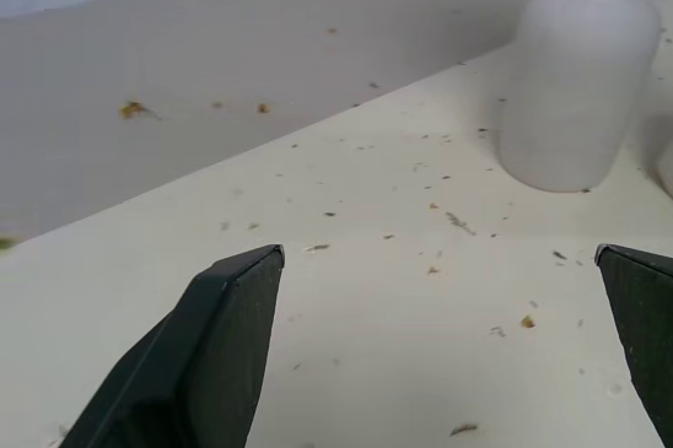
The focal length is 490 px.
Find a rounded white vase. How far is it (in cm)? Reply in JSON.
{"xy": [587, 38], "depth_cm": 23.9}
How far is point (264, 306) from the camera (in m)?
0.092
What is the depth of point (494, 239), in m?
0.279
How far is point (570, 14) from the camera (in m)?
0.236
